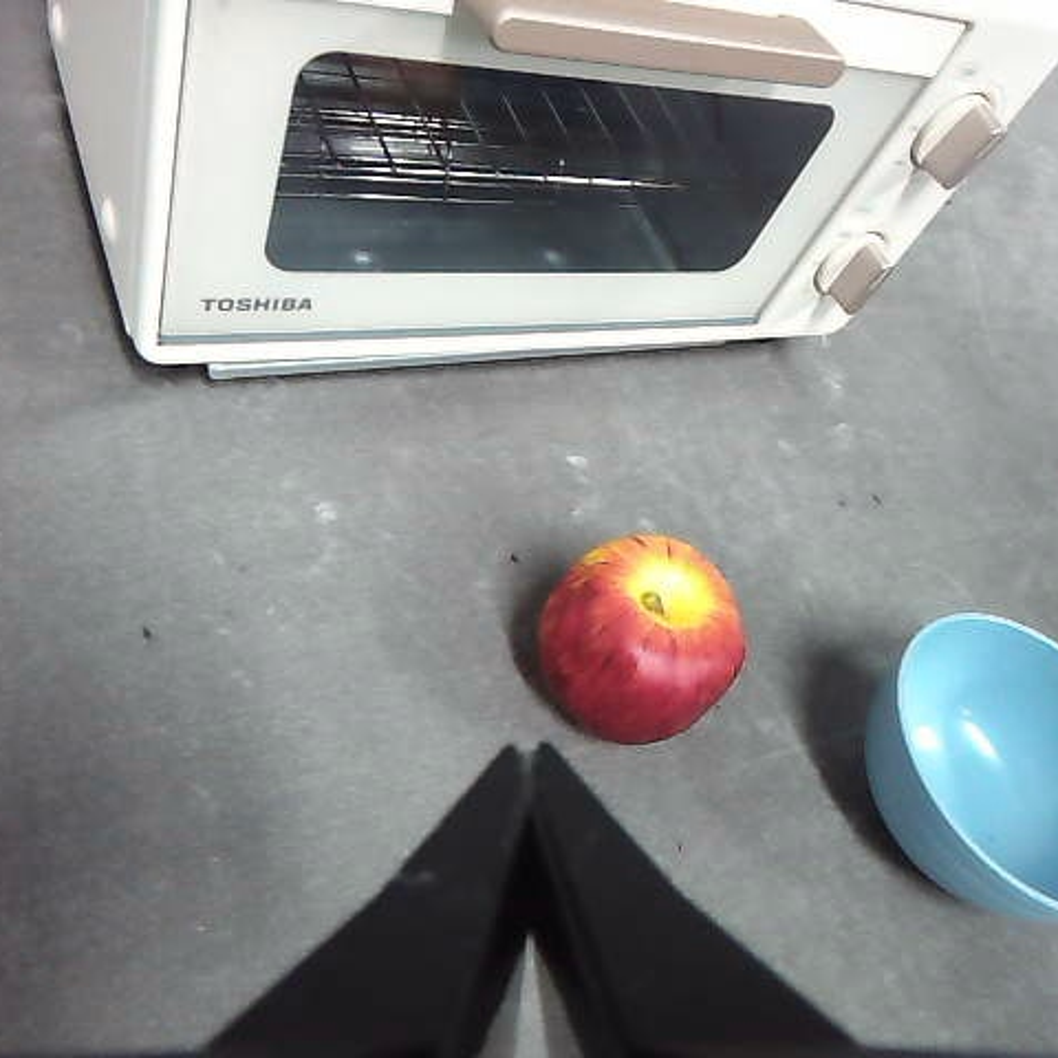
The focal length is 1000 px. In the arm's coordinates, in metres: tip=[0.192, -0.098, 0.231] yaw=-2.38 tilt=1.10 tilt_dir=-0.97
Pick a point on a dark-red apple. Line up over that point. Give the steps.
Dark-red apple: pixel (644, 635)
Where the gripper would land: below the image
Gap right in the image ~ 0.087 m
Gap up in the image ~ 0.138 m
Image right, in the arm's axes = (cos(yaw), sin(yaw)) = (cos(-2.38), sin(-2.38)) = (-0.724, -0.690)
Image up, in the arm's axes = (-sin(yaw), cos(yaw)) = (0.690, -0.724)
Move = gap right * image right + gap up * image up = 0.087 * (-0.724, -0.690) + 0.138 * (0.690, -0.724) = (0.032, -0.160) m
Goal = tip + move = (0.192, -0.098) + (0.032, -0.160) = (0.224, -0.258) m
Distance to move = sqrt(0.032**2 + (-0.160)**2) = 0.163 m
Lined up already (within 0.02 m)? 0.163 >= 0.02, so no
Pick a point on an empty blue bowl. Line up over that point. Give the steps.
Empty blue bowl: pixel (1019, 763)
Where the gripper would land: below the image
Gap right in the image ~ 0.279 m
Gap up in the image ~ 0.148 m
Image right, in the arm's axes = (cos(yaw), sin(yaw)) = (cos(-2.38), sin(-2.38)) = (-0.724, -0.690)
Image up, in the arm's axes = (-sin(yaw), cos(yaw)) = (0.690, -0.724)
Move = gap right * image right + gap up * image up = 0.279 * (-0.724, -0.690) + 0.148 * (0.690, -0.724) = (-0.100, -0.300) m
Goal = tip + move = (0.192, -0.098) + (-0.100, -0.300) = (0.092, -0.398) m
Distance to move = sqrt((-0.100)**2 + (-0.300)**2) = 0.316 m
Lined up already (within 0.02 m)? 0.316 >= 0.02, so no
